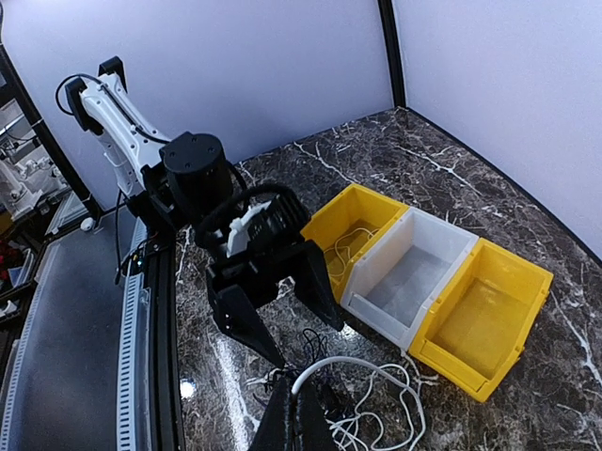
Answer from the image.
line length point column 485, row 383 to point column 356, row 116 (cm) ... 84.3
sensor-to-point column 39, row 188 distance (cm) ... 109.3
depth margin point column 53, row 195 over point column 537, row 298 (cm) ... 80.8
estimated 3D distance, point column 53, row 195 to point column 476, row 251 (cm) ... 147.3
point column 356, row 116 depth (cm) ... 95.2
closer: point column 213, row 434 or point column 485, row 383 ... point column 485, row 383
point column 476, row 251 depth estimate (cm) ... 38.2
